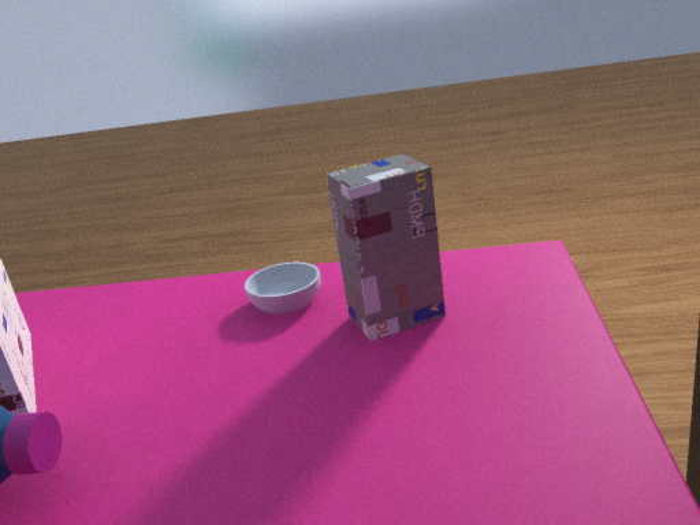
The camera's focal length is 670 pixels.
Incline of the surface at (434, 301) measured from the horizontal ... 90°
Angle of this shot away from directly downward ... 66°
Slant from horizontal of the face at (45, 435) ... 90°
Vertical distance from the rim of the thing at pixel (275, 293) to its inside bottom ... 0.6 inches
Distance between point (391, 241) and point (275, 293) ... 5.3 inches
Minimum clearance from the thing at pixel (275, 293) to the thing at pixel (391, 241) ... 1.3 inches
